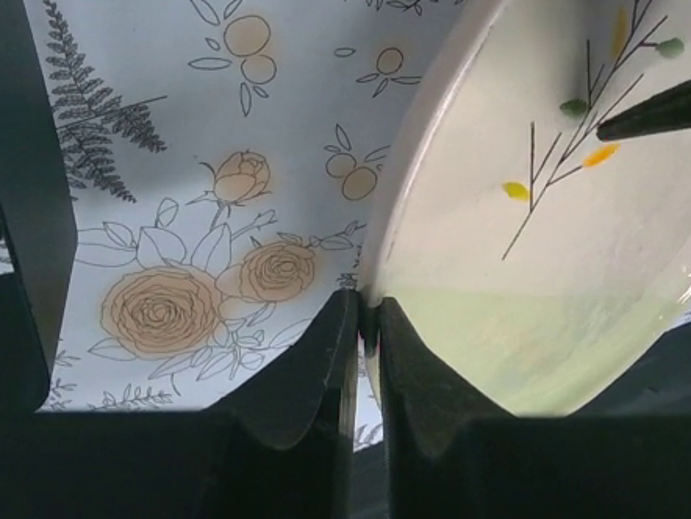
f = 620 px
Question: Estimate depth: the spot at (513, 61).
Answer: It's 129 millimeters away.

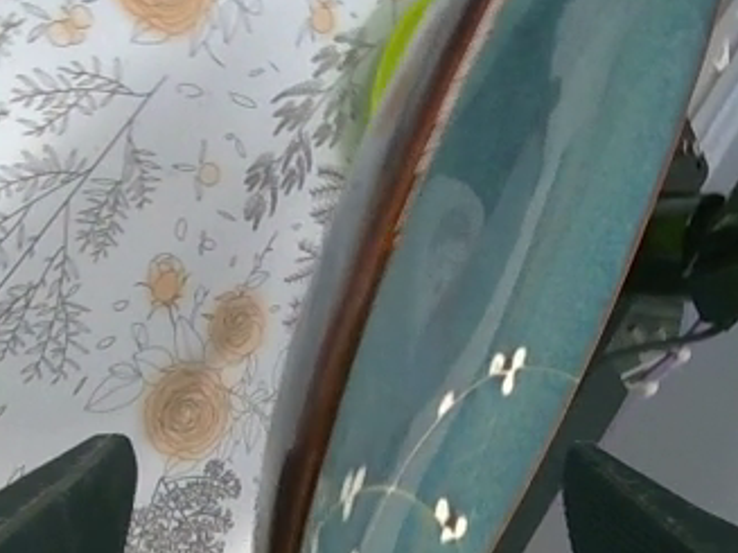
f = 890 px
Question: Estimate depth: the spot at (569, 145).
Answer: It's 236 millimeters away.

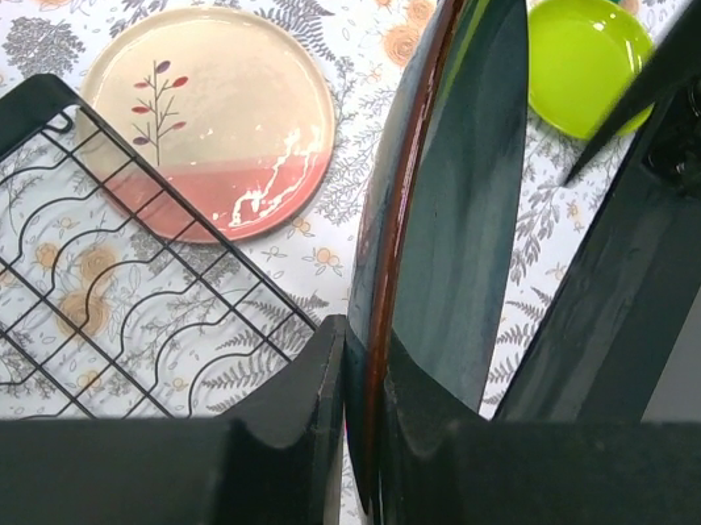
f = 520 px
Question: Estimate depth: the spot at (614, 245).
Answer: It's 479 millimeters away.

